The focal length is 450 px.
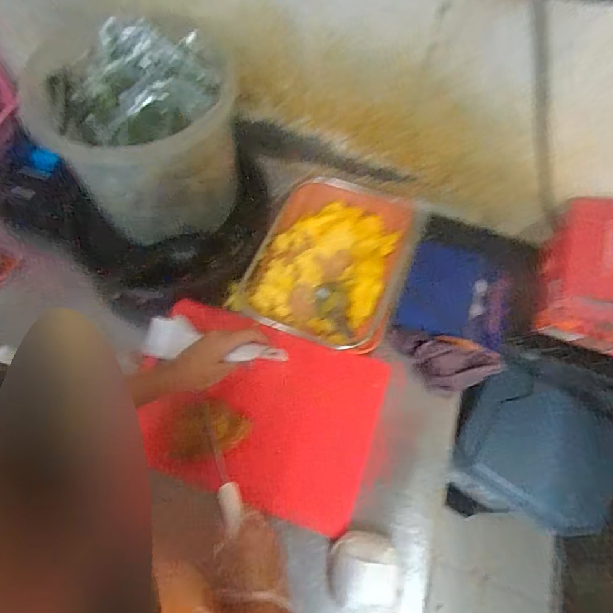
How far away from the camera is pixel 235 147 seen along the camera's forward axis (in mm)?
746

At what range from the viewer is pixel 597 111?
555mm

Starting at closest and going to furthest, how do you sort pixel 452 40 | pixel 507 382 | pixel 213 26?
pixel 452 40 → pixel 213 26 → pixel 507 382

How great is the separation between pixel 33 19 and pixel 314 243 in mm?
537

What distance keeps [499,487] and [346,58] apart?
835 mm

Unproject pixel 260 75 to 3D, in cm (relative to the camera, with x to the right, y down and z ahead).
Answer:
(-6.7, -33.6, 64.4)

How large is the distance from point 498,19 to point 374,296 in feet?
1.183

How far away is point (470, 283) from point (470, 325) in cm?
7.8

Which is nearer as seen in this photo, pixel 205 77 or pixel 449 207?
pixel 205 77

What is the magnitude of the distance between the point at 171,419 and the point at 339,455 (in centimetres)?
23.0

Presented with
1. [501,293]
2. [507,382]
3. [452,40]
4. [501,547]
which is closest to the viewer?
[452,40]

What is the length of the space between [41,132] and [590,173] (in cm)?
71.7

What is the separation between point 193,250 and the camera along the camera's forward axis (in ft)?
2.196

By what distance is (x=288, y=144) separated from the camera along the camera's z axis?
74.0cm

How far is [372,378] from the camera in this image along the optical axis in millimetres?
641

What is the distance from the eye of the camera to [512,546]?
3.757 feet

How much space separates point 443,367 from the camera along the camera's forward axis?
0.633 m

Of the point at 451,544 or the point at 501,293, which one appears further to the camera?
the point at 451,544

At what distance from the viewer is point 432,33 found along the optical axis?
0.541 m

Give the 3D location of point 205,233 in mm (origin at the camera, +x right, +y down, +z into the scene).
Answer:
(-156, -112, 686)

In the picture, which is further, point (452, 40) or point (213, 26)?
point (213, 26)

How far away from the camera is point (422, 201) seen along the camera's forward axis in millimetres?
770

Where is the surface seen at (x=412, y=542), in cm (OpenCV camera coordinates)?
(13.7, 30.4, 57.8)
